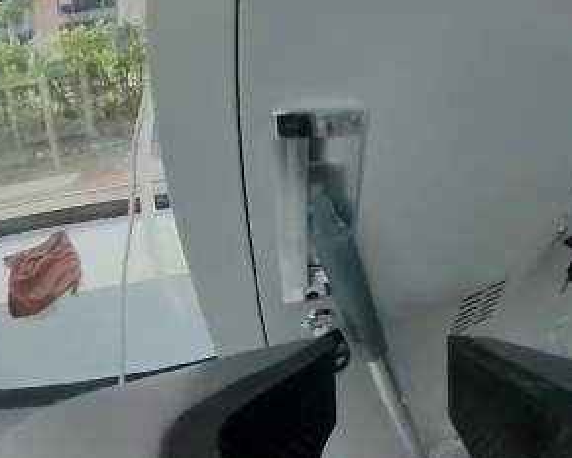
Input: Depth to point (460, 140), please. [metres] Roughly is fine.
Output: ~0.14 m
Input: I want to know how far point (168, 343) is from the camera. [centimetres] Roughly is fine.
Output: ~78 cm
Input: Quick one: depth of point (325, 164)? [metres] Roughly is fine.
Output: ~0.13 m
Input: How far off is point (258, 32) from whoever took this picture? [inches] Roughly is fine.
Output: ~4 in
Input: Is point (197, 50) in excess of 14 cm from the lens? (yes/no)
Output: no
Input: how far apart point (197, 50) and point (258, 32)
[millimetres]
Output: ~22 mm
